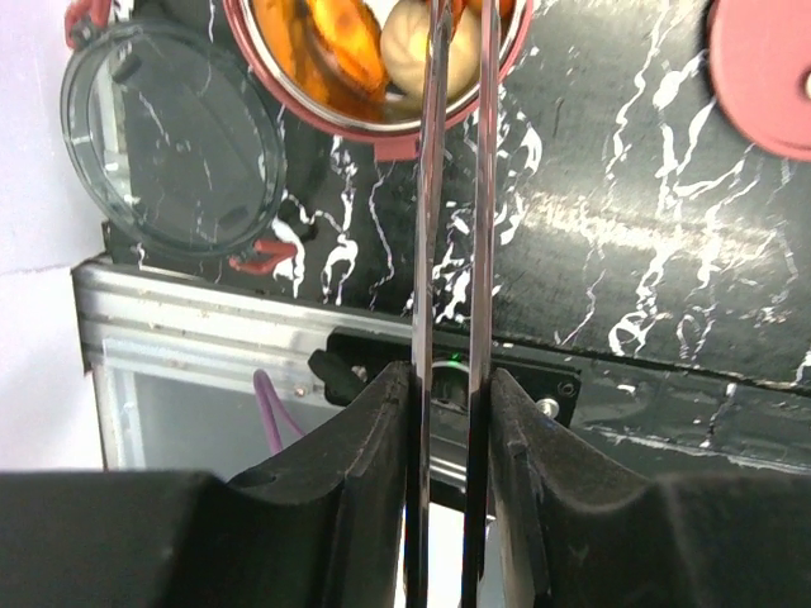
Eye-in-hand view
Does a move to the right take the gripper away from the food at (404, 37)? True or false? true
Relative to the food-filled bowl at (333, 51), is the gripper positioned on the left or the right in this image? right
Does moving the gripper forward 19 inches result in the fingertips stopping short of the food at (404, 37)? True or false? false
